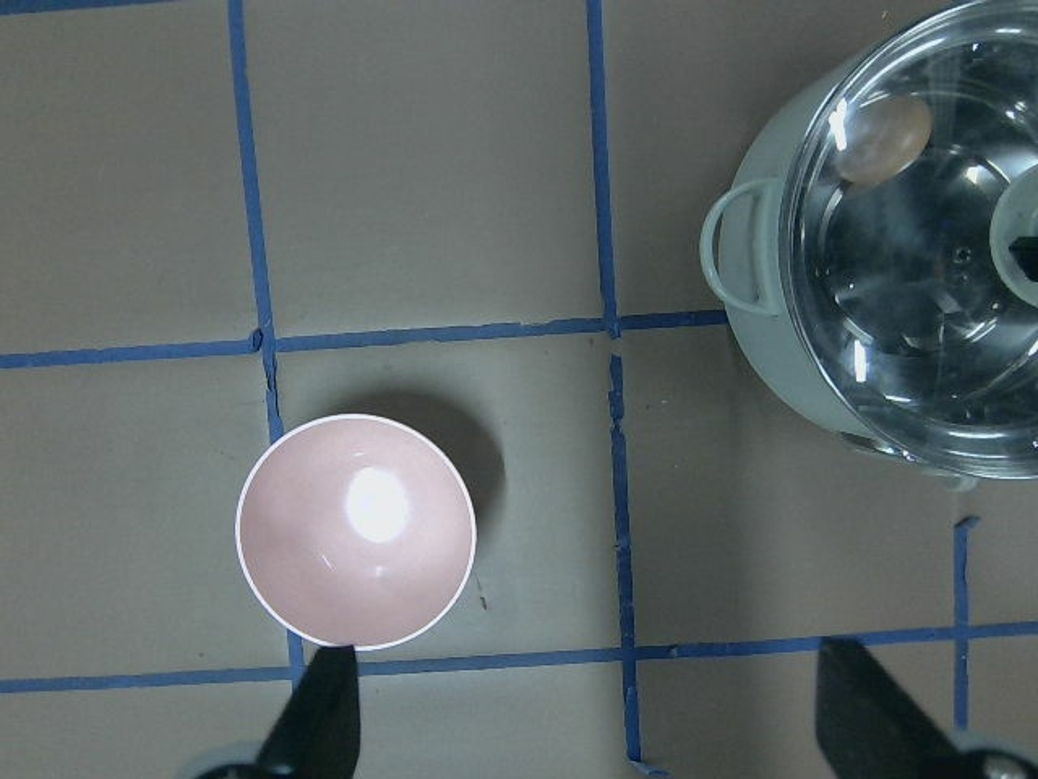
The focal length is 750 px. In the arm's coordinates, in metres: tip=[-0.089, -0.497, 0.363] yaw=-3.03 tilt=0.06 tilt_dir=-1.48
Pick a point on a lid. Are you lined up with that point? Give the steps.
Lid: at (910, 239)
Spot straight below the gripper: (544, 447)
Gap right in the picture ~ 0.231 m
Gap up in the picture ~ 0.134 m
Picture right, in the arm's axes = (cos(yaw), sin(yaw)) = (cos(-3.03), sin(-3.03)) = (-0.994, -0.111)
Picture up, in the arm's axes = (-sin(yaw), cos(yaw)) = (0.111, -0.994)
Move = gap right * picture right + gap up * picture up = 0.231 * (-0.994, -0.111) + 0.134 * (0.111, -0.994) = (-0.215, -0.159) m
New position = tip + move = (-0.089, -0.497) + (-0.215, -0.159) = (-0.304, -0.656) m
Length of the move = sqrt((-0.215)**2 + (-0.159)**2) = 0.267 m
Lined up (within 0.02 m)? 0.267 >= 0.02, so no
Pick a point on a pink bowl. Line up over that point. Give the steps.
Pink bowl: at (354, 531)
Spot straight below the gripper: (544, 447)
Gap right in the picture ~ -0.135 m
Gap up in the picture ~ -0.056 m
Picture right, in the arm's axes = (cos(yaw), sin(yaw)) = (cos(-3.03), sin(-3.03)) = (-0.994, -0.111)
Picture up, in the arm's axes = (-sin(yaw), cos(yaw)) = (0.111, -0.994)
Move = gap right * picture right + gap up * picture up = -0.135 * (-0.994, -0.111) + (-0.056) * (0.111, -0.994) = (0.128, 0.071) m
New position = tip + move = (-0.089, -0.497) + (0.128, 0.071) = (0.039, -0.426) m
Length of the move = sqrt(0.128**2 + 0.071**2) = 0.146 m
Already lined up (within 0.02 m)? 0.146 >= 0.02, so no
